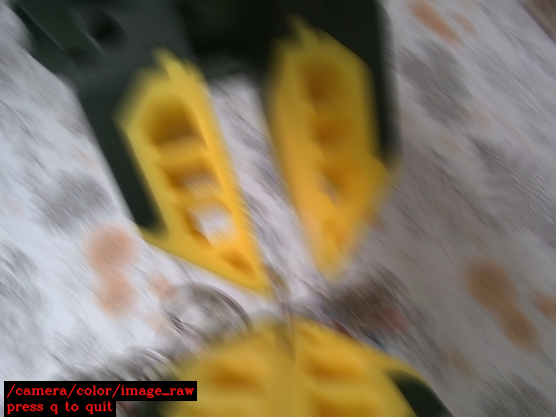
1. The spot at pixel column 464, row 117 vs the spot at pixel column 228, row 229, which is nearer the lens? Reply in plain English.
The spot at pixel column 228, row 229 is in front.
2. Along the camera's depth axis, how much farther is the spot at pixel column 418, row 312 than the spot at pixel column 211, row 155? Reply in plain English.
Something like 0.214 m.
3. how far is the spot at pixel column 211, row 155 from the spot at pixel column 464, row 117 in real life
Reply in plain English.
Straight line: 0.396 m.
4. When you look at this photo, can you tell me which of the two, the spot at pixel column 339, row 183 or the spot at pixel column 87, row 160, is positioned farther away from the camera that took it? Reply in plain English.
Probably the spot at pixel column 87, row 160.
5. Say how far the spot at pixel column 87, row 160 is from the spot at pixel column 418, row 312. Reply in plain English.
~0.337 m
